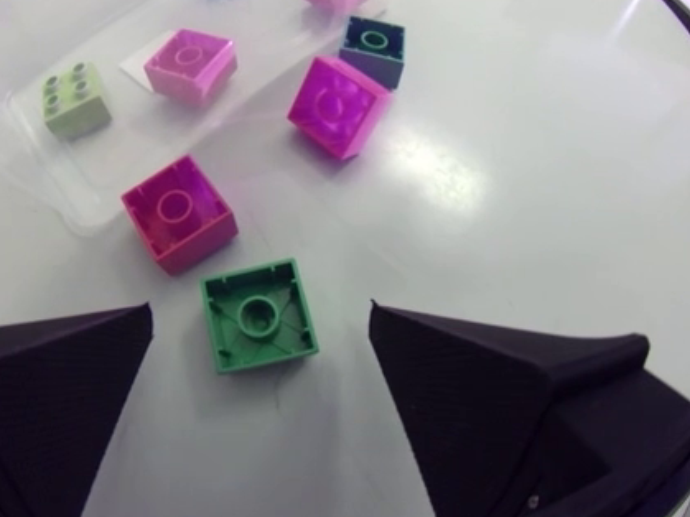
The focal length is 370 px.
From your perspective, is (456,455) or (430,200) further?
(430,200)

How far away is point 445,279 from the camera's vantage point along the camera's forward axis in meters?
0.15

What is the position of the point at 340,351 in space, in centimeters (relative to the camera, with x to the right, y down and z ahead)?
(-0.1, 3.4, 13.5)

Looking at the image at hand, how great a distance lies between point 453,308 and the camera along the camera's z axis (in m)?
0.15

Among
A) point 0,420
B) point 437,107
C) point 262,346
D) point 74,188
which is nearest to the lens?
point 0,420

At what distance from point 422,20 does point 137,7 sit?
0.20 meters

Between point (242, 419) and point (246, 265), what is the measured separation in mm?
58

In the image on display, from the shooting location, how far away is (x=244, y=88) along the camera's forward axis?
0.17 metres

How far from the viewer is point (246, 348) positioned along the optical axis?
11.6 centimetres

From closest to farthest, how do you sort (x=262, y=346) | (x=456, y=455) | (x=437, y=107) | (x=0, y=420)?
(x=0, y=420), (x=456, y=455), (x=262, y=346), (x=437, y=107)

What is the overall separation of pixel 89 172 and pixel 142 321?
3.72 inches

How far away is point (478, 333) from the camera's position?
7.5 cm

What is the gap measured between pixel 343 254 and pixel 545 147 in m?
0.14

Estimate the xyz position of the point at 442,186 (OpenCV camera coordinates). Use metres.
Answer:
(0.045, -0.031, 0.164)

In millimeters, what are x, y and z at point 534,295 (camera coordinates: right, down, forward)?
(86, 18, 153)

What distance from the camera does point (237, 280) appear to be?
0.12 meters

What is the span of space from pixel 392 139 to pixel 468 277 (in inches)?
2.82

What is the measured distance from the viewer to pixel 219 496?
111 millimetres

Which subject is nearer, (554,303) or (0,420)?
(0,420)

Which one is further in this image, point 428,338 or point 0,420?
point 428,338

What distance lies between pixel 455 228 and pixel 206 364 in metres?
0.12

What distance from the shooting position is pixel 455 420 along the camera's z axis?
0.07 metres

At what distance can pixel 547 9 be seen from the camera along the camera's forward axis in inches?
9.77
